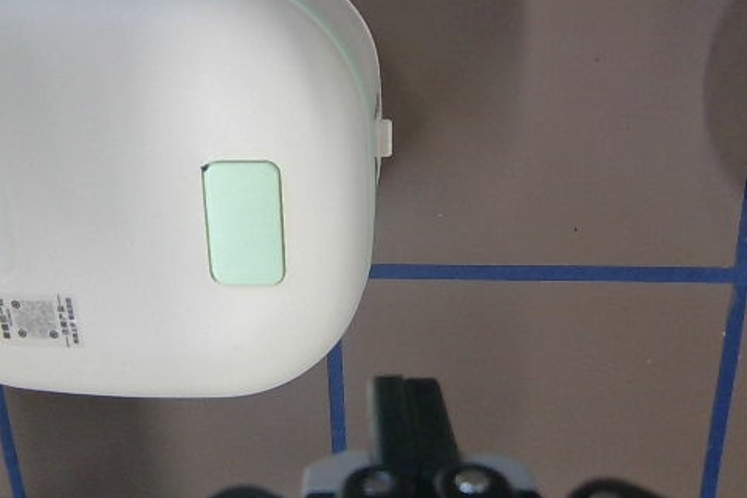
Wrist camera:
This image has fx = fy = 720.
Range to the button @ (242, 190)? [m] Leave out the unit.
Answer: 0.238
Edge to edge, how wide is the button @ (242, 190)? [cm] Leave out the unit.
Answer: 2.5
